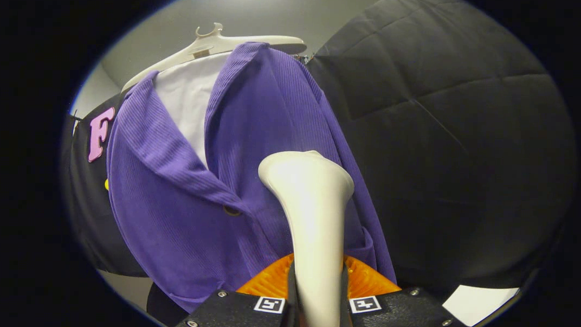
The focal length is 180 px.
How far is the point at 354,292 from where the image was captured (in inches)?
2.70

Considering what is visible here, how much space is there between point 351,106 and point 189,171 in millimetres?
742

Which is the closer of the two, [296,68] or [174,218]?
[174,218]

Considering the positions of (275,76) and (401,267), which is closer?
(275,76)

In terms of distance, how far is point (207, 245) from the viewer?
0.15 metres

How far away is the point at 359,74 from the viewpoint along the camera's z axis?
0.63 m

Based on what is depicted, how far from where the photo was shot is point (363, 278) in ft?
0.27

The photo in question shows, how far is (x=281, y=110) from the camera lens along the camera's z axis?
0.20 meters

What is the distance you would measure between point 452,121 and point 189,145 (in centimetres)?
55.7

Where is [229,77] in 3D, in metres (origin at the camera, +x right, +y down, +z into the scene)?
(-0.073, -0.113, 0.173)

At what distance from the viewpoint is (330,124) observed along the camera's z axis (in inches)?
8.56

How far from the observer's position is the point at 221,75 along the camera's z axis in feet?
0.59

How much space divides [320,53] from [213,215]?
116.1 centimetres

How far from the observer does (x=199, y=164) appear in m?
0.16

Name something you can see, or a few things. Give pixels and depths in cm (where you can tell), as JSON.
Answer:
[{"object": "purple jacket", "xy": [182, 218], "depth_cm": 15.2}, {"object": "white shirt", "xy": [187, 94], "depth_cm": 19.4}, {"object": "white hanger", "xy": [210, 45]}, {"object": "cream garment steamer", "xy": [312, 229], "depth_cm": 11.2}]

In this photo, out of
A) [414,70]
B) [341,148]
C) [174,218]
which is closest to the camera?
[174,218]

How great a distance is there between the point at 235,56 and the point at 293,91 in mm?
102

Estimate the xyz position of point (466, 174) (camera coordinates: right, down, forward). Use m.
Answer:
(0.452, 0.022, 0.291)
